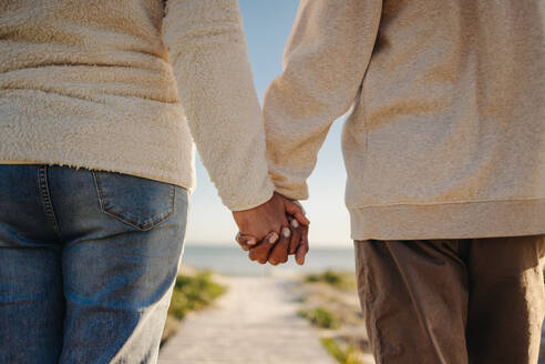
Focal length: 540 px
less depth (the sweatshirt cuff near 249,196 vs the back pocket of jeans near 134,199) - the back pocket of jeans
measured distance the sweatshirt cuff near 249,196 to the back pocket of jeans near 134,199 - 20.5 centimeters
